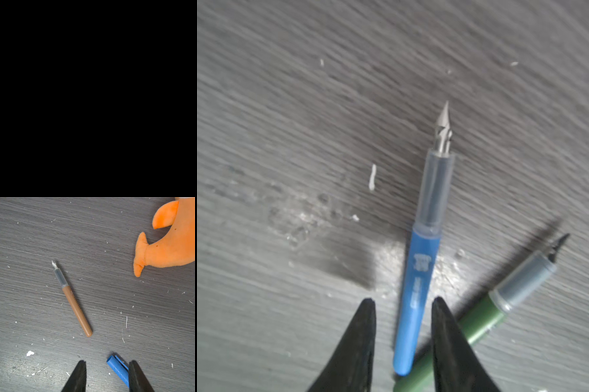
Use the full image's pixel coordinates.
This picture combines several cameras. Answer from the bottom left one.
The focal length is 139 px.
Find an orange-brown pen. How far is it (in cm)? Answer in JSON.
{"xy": [76, 308], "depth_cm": 21.3}
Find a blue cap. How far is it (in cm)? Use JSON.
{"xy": [118, 369], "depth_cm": 20.3}
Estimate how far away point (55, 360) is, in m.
0.212
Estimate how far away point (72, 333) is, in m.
0.217
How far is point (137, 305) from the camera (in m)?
0.225
